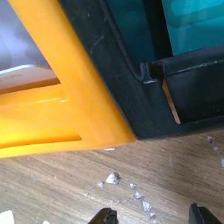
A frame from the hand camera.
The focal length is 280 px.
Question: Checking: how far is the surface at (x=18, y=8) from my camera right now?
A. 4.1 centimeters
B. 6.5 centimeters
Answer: B. 6.5 centimeters

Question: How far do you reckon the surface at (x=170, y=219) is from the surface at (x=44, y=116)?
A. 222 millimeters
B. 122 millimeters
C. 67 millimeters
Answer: C. 67 millimeters

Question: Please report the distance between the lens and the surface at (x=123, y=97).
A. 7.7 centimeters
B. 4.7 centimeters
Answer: A. 7.7 centimeters

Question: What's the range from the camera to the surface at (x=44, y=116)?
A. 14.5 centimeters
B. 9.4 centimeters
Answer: B. 9.4 centimeters

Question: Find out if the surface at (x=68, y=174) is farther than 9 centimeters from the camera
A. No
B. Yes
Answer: B. Yes

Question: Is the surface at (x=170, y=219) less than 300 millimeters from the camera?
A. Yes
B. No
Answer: A. Yes

